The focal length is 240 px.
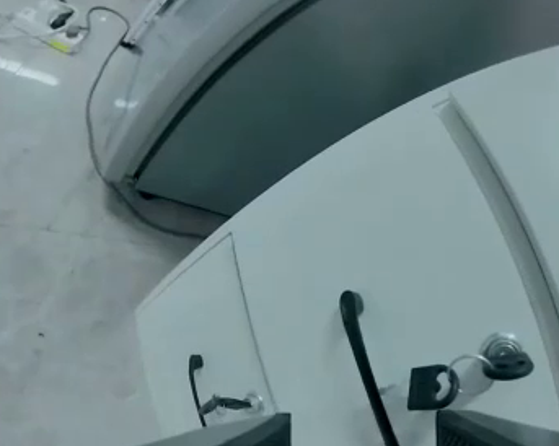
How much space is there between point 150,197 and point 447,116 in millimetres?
528

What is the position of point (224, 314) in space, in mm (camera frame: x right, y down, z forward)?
(-53, 80, 222)

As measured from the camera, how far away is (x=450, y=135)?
11.8cm

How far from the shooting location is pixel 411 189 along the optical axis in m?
0.124

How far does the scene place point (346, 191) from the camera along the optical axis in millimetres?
153

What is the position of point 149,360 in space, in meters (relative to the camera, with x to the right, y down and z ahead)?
(-0.210, 0.188, 0.340)

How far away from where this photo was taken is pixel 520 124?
0.091 metres

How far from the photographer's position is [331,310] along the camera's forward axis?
14.0 cm

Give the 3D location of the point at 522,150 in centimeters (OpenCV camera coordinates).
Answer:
(11.3, -4.7, 8.8)

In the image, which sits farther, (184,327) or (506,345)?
(184,327)

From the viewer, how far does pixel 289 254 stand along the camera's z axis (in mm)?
175

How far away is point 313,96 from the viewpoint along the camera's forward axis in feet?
1.277

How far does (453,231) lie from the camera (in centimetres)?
10.3

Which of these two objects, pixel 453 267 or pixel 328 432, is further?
pixel 328 432

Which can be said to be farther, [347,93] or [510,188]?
[347,93]

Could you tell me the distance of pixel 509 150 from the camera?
0.302ft

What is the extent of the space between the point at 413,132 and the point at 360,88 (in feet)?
0.980

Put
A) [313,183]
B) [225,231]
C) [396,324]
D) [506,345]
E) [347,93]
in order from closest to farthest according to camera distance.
[506,345], [396,324], [313,183], [225,231], [347,93]

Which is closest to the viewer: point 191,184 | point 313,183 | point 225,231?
point 313,183

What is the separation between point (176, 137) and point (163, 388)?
14.41 inches

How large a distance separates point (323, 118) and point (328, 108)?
0.021 metres

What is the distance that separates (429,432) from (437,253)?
9.8 cm

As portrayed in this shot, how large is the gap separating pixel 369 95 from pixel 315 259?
0.355m
